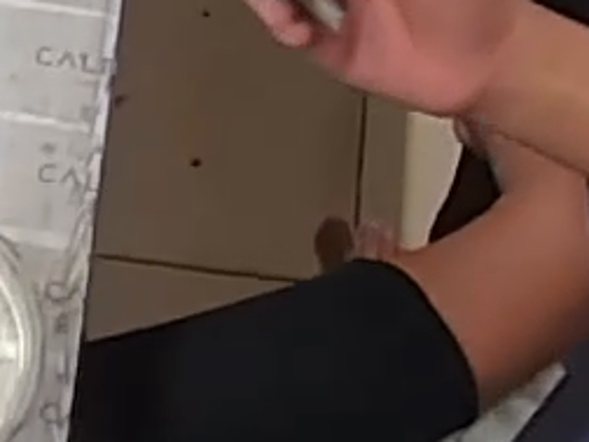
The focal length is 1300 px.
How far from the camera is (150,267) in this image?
1460 millimetres

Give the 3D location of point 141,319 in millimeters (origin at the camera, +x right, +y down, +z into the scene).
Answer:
(-168, 109, 1436)

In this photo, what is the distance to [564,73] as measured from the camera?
21.72 inches

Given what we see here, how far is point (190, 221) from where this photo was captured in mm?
1484

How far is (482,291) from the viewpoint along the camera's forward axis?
764 millimetres

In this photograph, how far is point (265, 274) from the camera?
148.8 centimetres

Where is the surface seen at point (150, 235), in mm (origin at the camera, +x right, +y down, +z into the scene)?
(-162, 16, 1469)

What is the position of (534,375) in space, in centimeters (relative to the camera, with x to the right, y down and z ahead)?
(13.2, 8.6, 76.8)

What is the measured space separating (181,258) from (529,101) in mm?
946

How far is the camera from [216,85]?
1.52 metres

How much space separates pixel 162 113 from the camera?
149.7 cm

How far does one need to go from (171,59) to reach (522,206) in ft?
2.69

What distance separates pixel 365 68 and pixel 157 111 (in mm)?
956

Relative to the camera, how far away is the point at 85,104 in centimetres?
59.6

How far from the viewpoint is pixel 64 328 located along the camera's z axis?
0.57m
